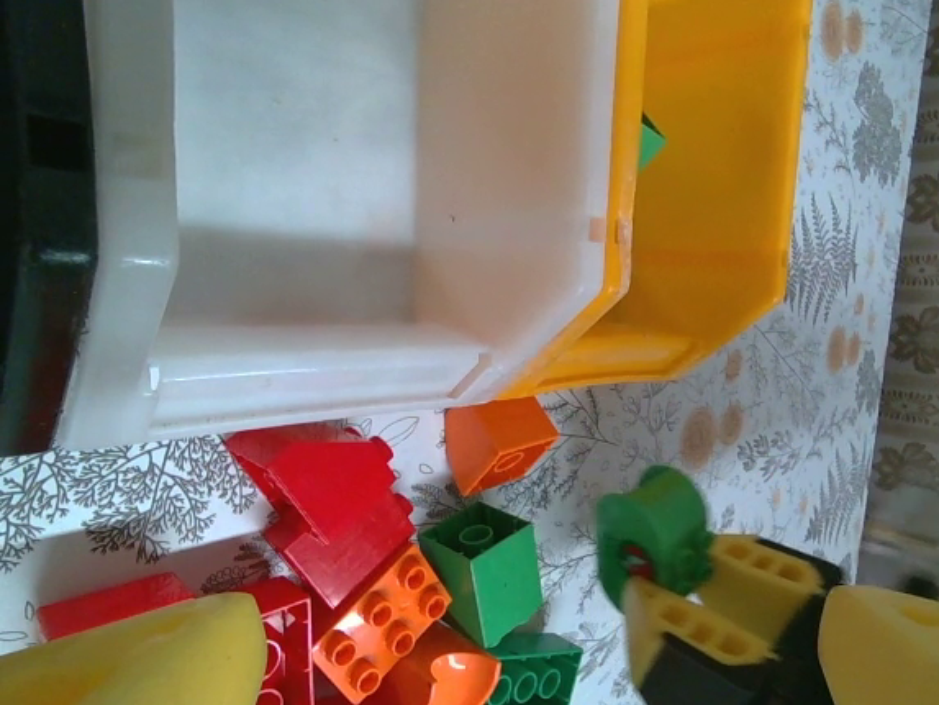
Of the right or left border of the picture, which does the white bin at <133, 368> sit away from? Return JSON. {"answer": "right"}
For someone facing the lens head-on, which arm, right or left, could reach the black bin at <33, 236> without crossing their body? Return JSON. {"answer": "right"}
